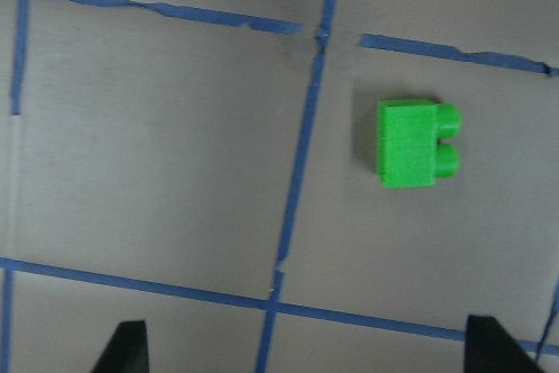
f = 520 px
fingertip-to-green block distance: 25.6 cm
